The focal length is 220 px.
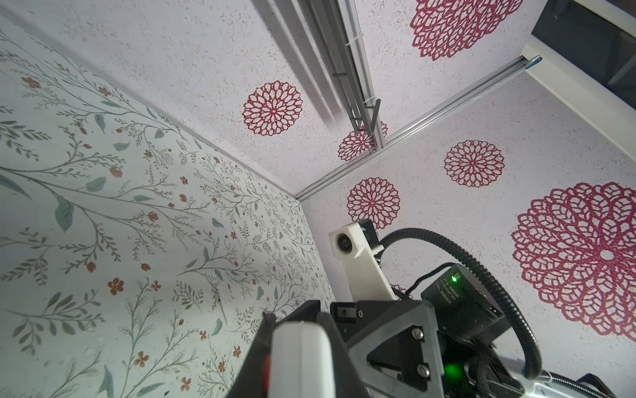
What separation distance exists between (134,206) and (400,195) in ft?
2.734

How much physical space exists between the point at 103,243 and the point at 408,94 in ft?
2.795

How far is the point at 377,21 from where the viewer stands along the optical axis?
1.669 ft

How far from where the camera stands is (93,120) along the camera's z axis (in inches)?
12.65

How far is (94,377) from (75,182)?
0.198 meters

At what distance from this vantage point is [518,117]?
0.758m

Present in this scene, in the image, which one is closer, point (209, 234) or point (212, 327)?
point (212, 327)

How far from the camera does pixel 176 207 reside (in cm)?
37.8

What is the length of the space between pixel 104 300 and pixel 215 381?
0.171 meters

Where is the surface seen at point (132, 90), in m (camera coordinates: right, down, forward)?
(-0.324, -0.195, 0.434)

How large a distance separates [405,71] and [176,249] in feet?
2.401

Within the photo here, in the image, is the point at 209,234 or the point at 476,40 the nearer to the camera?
the point at 209,234

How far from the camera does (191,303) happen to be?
322 mm

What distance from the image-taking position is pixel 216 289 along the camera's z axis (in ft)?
1.216

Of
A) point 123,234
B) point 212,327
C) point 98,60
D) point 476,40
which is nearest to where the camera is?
point 123,234

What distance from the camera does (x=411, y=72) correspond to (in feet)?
2.197

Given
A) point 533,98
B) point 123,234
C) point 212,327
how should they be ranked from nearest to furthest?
point 123,234, point 212,327, point 533,98

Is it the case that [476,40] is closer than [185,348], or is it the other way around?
[185,348]

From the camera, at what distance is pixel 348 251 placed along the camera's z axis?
0.231 meters

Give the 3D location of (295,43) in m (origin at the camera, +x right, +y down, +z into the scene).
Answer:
(-0.008, -0.317, 0.491)

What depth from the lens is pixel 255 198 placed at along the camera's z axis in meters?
0.640

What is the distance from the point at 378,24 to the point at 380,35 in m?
0.031

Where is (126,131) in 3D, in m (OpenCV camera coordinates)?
(-0.282, -0.101, 0.363)
